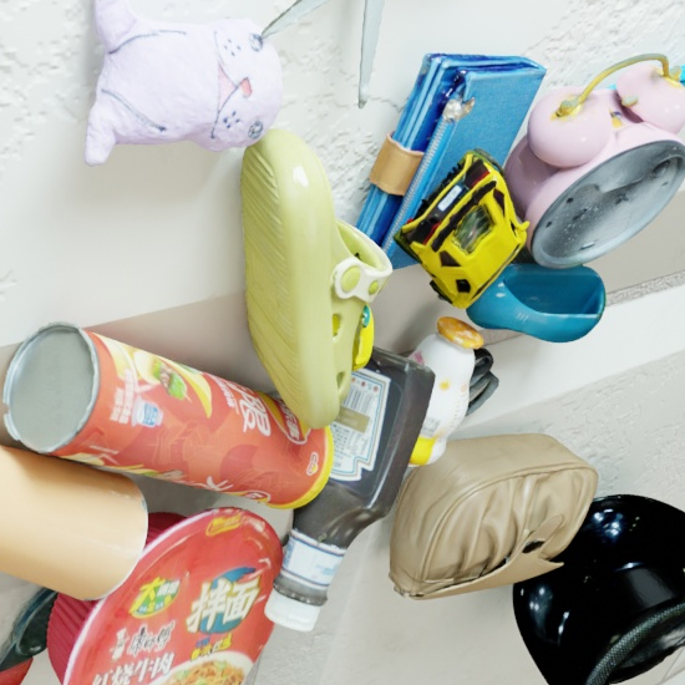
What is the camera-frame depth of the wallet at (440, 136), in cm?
68.4
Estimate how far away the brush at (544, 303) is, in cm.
82.1
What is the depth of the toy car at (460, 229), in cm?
69.0
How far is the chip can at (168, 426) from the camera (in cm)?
66.8
